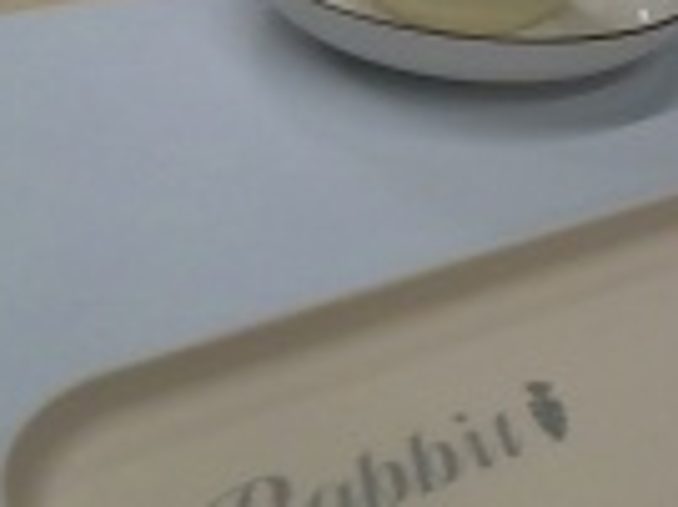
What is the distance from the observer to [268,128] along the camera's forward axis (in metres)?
0.370

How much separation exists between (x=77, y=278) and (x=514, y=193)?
5.39 inches

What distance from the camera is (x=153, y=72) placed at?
0.398m

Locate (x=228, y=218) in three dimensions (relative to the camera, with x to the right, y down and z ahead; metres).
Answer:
(-0.033, -0.010, 0.327)

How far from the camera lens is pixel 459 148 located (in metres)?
0.367

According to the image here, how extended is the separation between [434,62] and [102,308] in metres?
0.147

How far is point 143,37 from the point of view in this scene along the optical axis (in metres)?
0.419

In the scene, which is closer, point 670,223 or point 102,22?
point 670,223

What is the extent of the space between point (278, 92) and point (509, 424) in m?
0.178

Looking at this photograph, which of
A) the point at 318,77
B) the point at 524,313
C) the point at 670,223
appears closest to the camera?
the point at 524,313

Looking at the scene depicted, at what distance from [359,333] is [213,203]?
3.15 inches

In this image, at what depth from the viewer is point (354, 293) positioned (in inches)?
10.76

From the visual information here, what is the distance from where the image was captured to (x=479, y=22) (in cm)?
40.5

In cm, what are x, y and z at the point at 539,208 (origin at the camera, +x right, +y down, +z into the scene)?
(6.2, -1.3, 34.0)

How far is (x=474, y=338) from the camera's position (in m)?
0.279

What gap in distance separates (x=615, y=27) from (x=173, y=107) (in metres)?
0.174

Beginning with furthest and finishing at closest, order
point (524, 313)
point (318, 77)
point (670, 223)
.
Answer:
point (318, 77)
point (670, 223)
point (524, 313)

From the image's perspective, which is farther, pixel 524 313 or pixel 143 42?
pixel 143 42

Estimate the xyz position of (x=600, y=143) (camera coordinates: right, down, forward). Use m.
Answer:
(0.089, -0.037, 0.376)

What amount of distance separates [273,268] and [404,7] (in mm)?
144

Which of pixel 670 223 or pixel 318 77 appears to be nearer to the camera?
pixel 670 223

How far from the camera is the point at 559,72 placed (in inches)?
14.87

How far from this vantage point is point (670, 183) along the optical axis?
0.357 m
